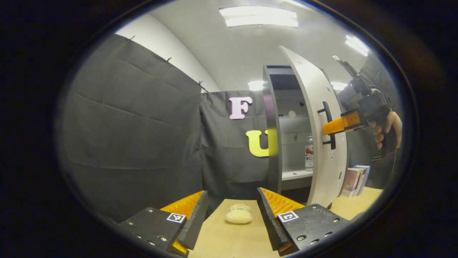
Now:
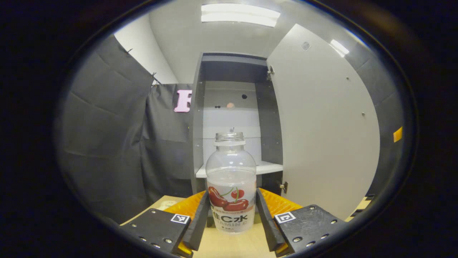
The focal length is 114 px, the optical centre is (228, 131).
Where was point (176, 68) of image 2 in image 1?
[217, 76]
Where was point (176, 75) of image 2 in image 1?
[217, 82]
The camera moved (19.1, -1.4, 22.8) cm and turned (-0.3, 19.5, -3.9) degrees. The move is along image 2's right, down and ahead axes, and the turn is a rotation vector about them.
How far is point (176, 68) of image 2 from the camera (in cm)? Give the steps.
Match in image 1: (217, 76)
Lens distortion: too large to triangulate
Depth by eye ≈ 219.3 cm
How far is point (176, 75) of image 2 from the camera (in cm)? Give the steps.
Match in image 1: (217, 82)
Lens distortion: too large to triangulate
Depth by eye ≈ 242.9 cm
